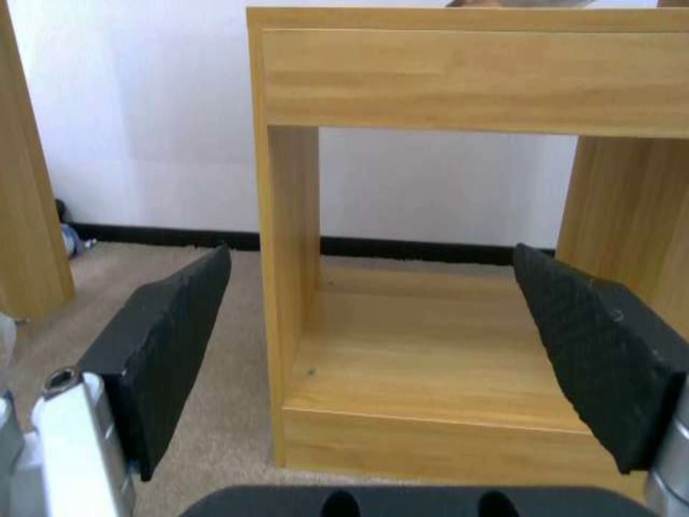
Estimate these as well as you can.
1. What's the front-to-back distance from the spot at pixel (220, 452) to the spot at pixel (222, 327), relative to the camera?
0.252 m
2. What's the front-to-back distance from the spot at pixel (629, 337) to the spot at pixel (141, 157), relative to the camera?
1.039 m
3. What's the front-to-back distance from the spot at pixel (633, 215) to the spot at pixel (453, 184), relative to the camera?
0.506 m
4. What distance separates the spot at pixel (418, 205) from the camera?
1.076 m
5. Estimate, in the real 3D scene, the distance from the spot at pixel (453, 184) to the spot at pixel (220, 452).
0.820 m
